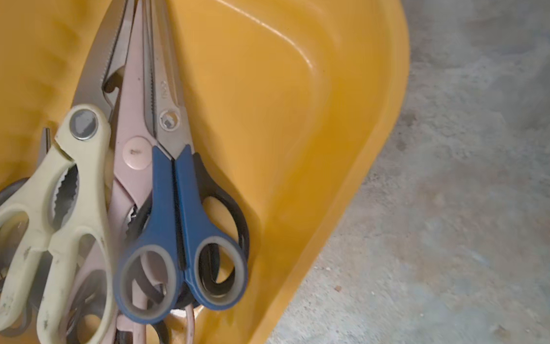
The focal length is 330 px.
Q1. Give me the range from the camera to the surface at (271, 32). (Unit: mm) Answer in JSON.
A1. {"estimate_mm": 187}

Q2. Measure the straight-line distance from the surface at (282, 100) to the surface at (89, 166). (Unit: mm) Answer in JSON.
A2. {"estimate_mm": 109}

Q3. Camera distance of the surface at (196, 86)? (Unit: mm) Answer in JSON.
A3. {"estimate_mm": 184}

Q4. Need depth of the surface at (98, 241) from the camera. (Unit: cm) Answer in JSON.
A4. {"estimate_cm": 14.7}

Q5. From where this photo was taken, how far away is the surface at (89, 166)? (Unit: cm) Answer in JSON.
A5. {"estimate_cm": 14.7}

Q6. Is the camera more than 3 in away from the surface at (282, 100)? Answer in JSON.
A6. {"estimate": true}

